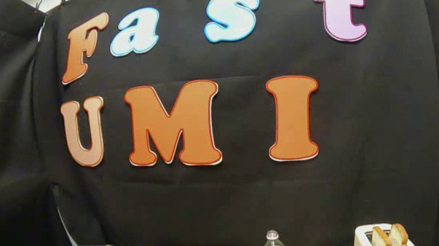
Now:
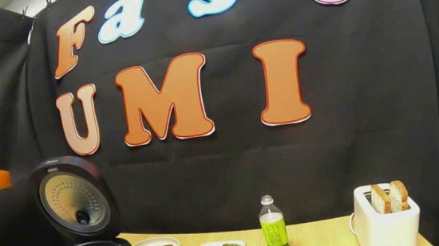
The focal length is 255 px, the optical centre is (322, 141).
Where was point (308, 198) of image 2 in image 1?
[309, 232]
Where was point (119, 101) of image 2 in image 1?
[126, 119]
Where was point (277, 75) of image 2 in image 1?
[288, 111]
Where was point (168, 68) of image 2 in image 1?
[180, 92]
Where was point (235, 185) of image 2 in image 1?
[238, 214]
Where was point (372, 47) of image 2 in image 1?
[382, 87]
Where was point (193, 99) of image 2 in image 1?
[203, 127]
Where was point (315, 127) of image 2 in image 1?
[321, 165]
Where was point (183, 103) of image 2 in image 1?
[192, 131]
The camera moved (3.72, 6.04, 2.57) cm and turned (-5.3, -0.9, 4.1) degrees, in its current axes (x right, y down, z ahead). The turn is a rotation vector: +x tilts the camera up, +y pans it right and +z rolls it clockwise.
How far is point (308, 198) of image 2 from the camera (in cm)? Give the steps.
Same point in image 1: (309, 232)
Lens distortion: too large to triangulate
Estimated depth ≈ 90.2 cm
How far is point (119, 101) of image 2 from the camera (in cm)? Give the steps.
Same point in image 1: (126, 119)
Lens distortion: too large to triangulate
Estimated depth ≈ 71.1 cm
